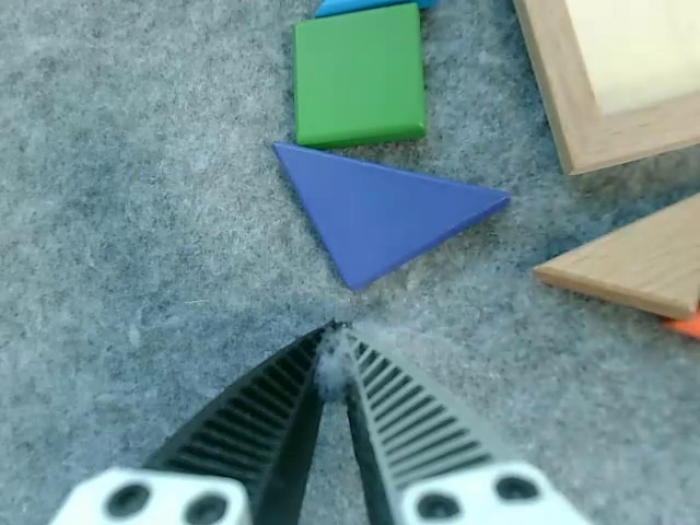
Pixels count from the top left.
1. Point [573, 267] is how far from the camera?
Approximately 11.6 centimeters.
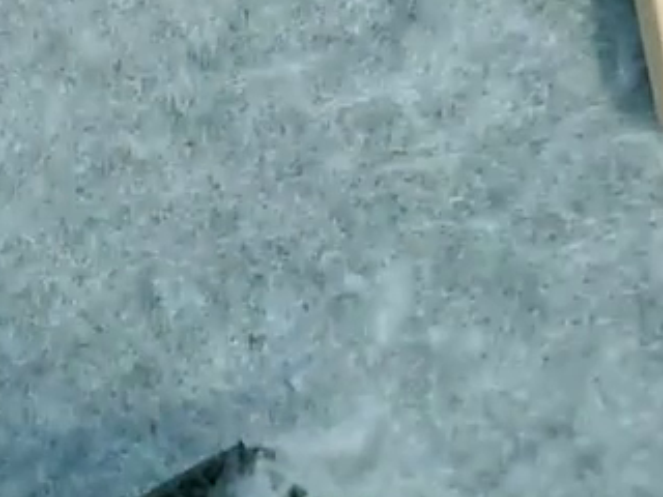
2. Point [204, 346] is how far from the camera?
Approximately 13.7 centimeters.
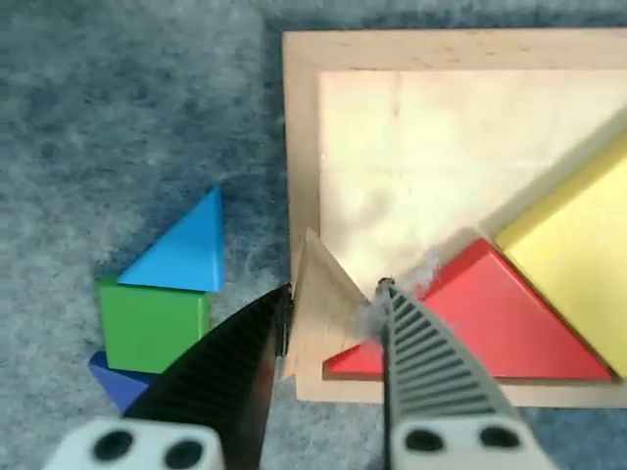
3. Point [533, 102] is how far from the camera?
Approximately 12.1 centimeters.
